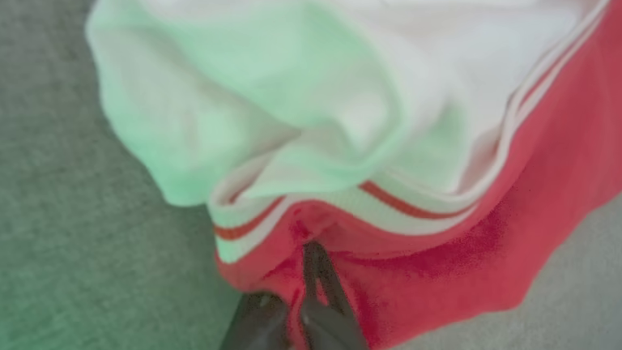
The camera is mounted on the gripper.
**What distance separates the spot at pixel [4, 331] from the camera?
Options: 1.8 centimetres | 3.5 centimetres | 6.9 centimetres | 13.6 centimetres**
6.9 centimetres

**is the spot at pixel [10, 124] closer than 20 centimetres to the camera
Options: No | Yes**
Yes

**At what distance from the camera does the spot at pixel [55, 96] appear?
Options: 7.3 centimetres | 2.4 centimetres | 1.4 centimetres | 4.2 centimetres**
7.3 centimetres

**If you stretched a string from the spot at pixel [55, 96] straight to the spot at pixel [10, 124], how long would it be? (in cm)**
0.9 centimetres

